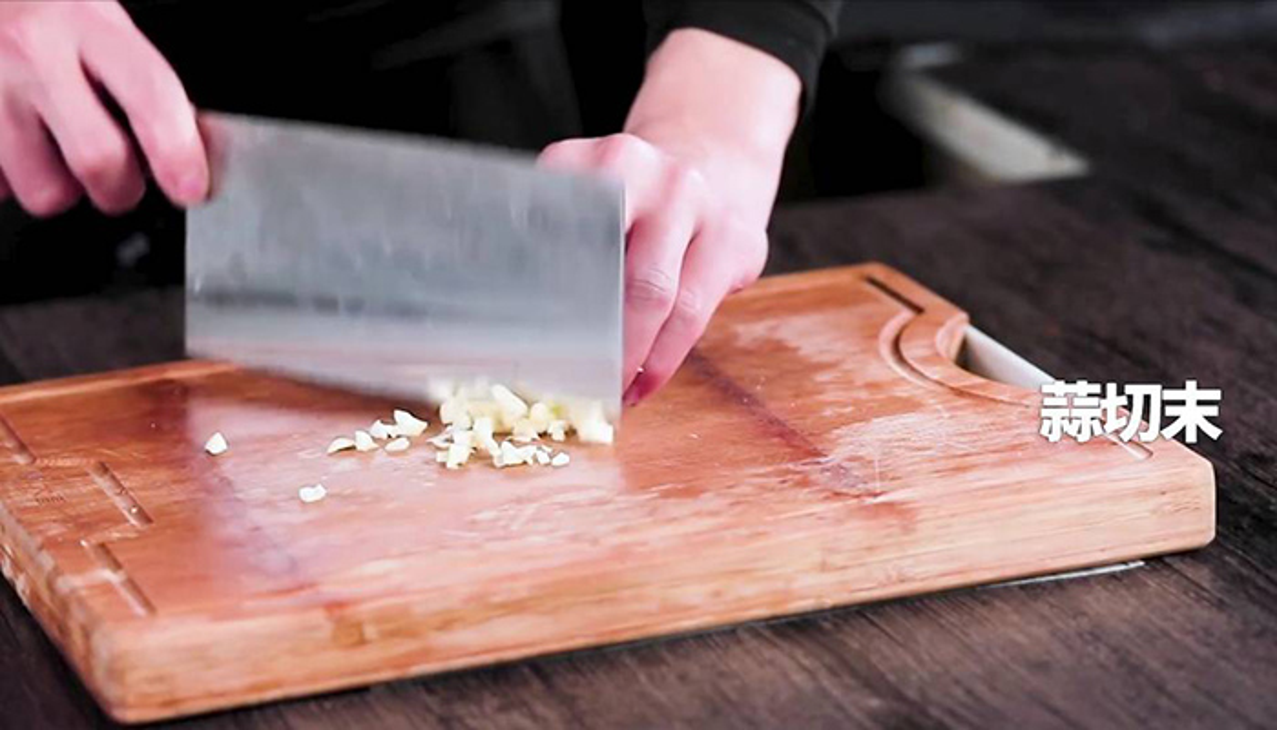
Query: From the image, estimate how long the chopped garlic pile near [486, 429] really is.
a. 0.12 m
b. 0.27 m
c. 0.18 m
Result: a
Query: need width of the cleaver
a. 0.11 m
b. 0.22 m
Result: a
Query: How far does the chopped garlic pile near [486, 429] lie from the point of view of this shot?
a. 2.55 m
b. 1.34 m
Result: b
